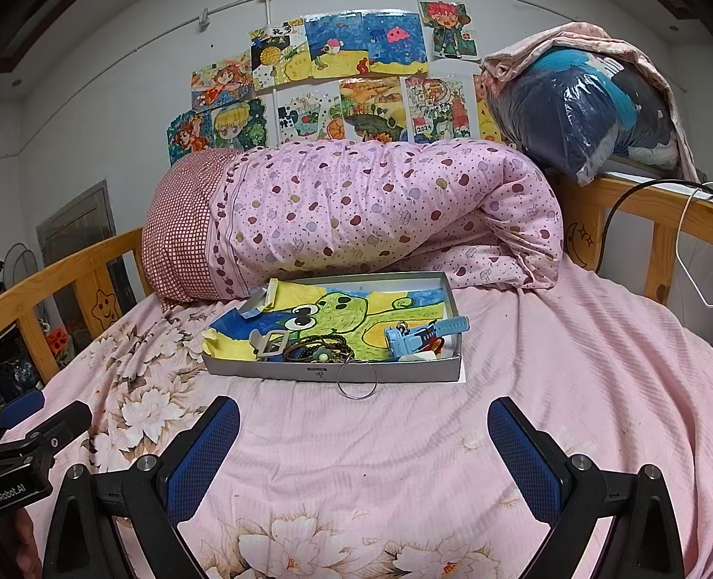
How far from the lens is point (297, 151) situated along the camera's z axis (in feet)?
2.07

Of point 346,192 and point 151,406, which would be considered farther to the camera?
point 346,192

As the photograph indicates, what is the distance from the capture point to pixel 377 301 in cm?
51.2

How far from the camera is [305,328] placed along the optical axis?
1.532 feet

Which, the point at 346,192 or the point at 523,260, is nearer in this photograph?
the point at 523,260

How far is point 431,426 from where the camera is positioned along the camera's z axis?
0.25 m

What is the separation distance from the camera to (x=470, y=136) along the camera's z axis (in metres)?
1.12

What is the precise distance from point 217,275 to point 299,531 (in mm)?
505

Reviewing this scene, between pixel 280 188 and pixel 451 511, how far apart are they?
0.59 m

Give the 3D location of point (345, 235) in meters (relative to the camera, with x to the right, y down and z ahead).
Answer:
(-0.020, -0.093, 0.505)

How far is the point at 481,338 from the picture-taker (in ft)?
1.20

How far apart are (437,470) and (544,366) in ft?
0.58

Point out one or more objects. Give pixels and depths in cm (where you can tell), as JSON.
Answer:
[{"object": "rolled pink quilt", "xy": [359, 219], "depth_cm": 49.7}, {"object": "thin metal ring", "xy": [357, 382]}, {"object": "blue watch", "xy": [420, 336], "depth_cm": 33.6}, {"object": "shallow grey tray", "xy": [330, 373], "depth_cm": 33.3}]

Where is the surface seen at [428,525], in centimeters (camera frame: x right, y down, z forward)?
(5.1, 16.7, 15.8)

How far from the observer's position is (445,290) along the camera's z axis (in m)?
0.48

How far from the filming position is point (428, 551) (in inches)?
5.42

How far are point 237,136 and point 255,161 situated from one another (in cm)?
65.0

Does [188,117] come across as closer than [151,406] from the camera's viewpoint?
No
